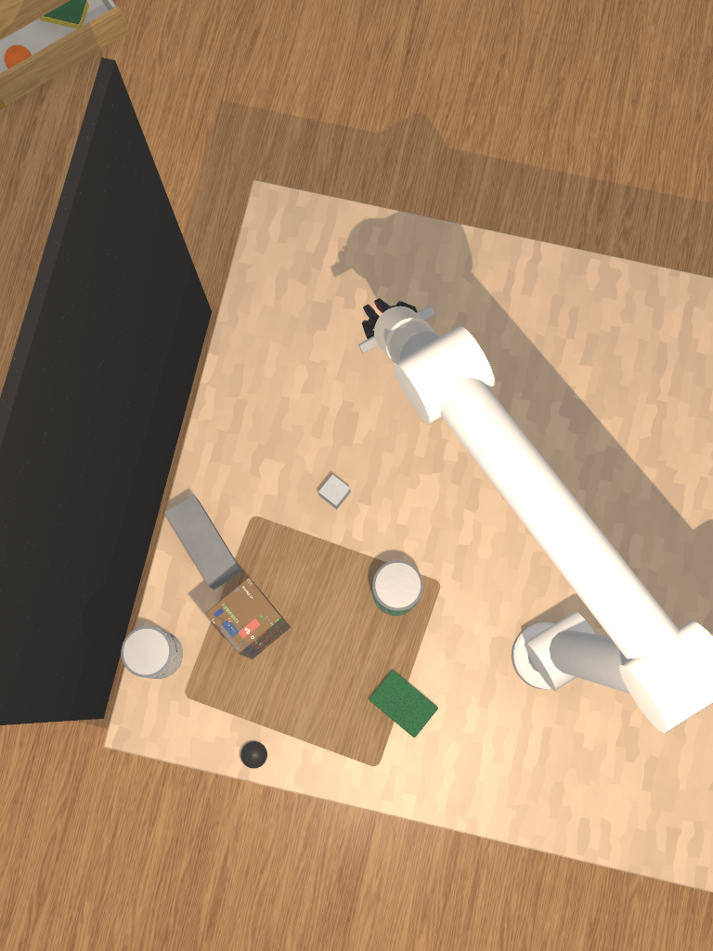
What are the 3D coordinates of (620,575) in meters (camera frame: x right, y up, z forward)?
(0.258, -0.098, 1.124)

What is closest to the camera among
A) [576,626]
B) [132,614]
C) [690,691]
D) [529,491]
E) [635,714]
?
[690,691]

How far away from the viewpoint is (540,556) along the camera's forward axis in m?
1.79

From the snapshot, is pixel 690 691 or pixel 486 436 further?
pixel 486 436

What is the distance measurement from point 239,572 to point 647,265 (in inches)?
32.71

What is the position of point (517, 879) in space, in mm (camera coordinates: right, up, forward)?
(346, -869, 2473)

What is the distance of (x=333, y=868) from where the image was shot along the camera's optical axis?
2.48m

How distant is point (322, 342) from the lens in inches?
73.37

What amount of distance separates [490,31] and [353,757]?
1929 mm

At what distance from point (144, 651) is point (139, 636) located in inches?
0.89

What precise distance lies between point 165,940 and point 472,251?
1587 millimetres

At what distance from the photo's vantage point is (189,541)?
1741 mm

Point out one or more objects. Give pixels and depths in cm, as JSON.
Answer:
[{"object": "ball", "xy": [253, 754], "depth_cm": 170.0}]

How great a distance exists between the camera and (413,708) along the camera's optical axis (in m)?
1.72

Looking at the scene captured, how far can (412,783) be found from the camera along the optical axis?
1.73 meters

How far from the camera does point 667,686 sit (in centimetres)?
107.3

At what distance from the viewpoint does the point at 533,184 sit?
2782 millimetres

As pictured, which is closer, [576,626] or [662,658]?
[662,658]
